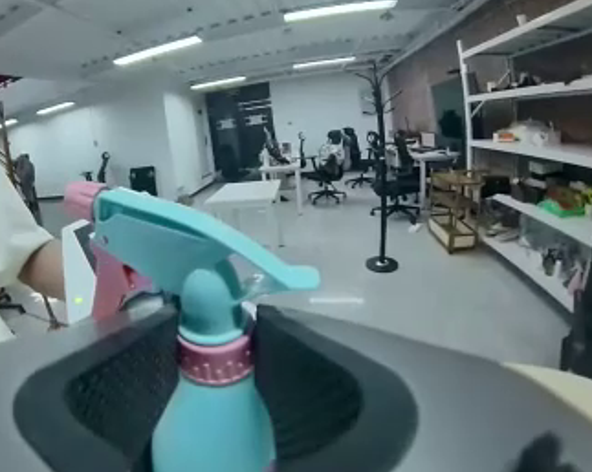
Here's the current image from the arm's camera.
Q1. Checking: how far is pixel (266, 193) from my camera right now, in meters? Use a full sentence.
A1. Pixel (266, 193) is at a depth of 2.55 m.

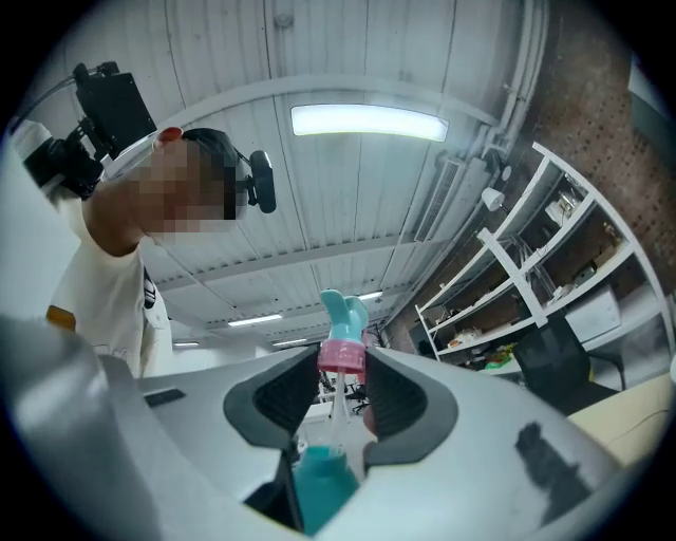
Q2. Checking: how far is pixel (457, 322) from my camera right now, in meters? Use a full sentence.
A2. Pixel (457, 322) is at a depth of 2.63 m.

